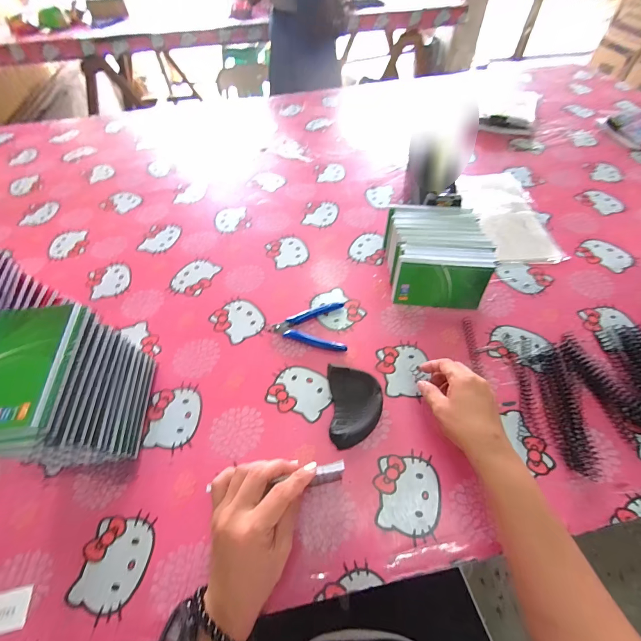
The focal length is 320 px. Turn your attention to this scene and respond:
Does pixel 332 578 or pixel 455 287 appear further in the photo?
pixel 455 287

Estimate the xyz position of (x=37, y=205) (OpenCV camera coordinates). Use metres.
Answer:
(-0.629, -0.256, 0.704)

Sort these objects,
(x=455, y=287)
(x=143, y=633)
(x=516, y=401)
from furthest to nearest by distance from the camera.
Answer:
(x=455, y=287), (x=516, y=401), (x=143, y=633)

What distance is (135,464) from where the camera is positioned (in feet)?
1.27

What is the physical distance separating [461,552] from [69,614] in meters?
0.39

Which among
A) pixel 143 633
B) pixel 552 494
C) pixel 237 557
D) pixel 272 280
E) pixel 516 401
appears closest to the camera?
pixel 237 557

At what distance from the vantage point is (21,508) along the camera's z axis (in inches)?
14.31

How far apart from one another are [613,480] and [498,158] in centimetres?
68.3

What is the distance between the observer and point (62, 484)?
1.239 ft

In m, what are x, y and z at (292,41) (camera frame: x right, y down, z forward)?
(-0.131, -1.322, 1.503)

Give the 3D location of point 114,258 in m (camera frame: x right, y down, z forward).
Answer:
(-0.388, -0.117, 0.597)

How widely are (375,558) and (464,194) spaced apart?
0.66 meters

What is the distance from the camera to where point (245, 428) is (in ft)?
1.34

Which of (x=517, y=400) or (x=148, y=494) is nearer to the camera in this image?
(x=148, y=494)

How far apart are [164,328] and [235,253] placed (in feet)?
0.62

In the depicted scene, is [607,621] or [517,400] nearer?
[607,621]

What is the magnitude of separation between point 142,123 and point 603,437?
4.254 feet

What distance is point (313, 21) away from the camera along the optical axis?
145.6 centimetres

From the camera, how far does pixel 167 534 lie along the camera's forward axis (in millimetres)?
346

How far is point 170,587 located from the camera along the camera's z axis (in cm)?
32.0

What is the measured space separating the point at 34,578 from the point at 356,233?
0.64m

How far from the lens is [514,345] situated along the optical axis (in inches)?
18.08

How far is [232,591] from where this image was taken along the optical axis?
24.4cm
